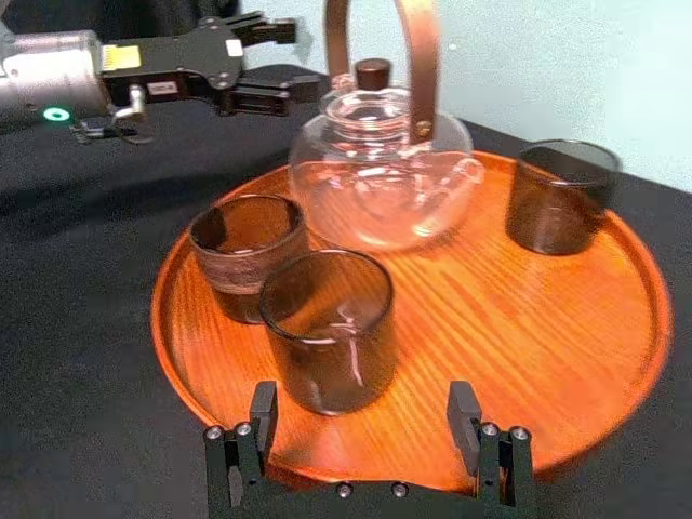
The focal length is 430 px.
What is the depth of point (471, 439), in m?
0.152
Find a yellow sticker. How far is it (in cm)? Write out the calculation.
Position in the image: (119, 58)
Endpoints: (103, 58), (140, 58)
Apparent span = 140 - 103 = 37 px
True span: about 2.5 cm
Distance from the camera = focal length * true span / apparent span = 430 * 2.5 / 37 = 29.1 cm
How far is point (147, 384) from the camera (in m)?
0.249
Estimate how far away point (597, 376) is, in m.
0.224
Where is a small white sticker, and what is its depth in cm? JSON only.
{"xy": [164, 87], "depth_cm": 30.4}
